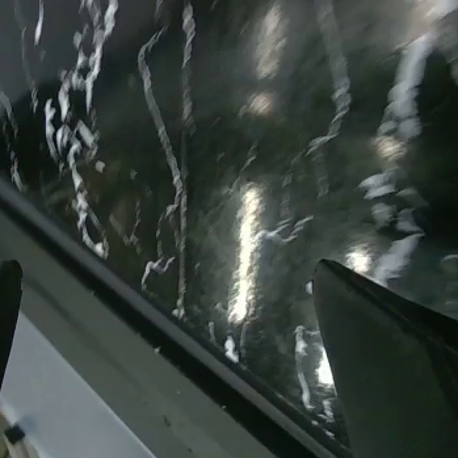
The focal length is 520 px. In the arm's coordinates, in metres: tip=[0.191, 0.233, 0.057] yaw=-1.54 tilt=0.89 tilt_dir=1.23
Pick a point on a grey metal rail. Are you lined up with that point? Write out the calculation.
Grey metal rail: pixel (142, 332)
Where the gripper would land if lowered vertically: (275, 208)
Error right in the picture ≈ -0.086 m
Error up in the picture ≈ -0.134 m
Picture right, in the arm's axes = (cos(yaw), sin(yaw)) = (cos(-1.54), sin(-1.54)) = (0.031, -1.000)
Picture up, in the arm's axes = (-sin(yaw), cos(yaw)) = (1.000, 0.031)
Move = error right · picture right + error up · picture up = -0.086 · (0.031, -1.000) + (-0.134) · (1.000, 0.031) = (-0.137, 0.082) m
Goal = tip + move = (0.191, 0.233) + (-0.137, 0.082) = (0.054, 0.315) m
Length of the move = √((-0.137)² + 0.082²) = 0.160 m
Lined up (within 0.02 m)? 0.160 ≥ 0.02, so no
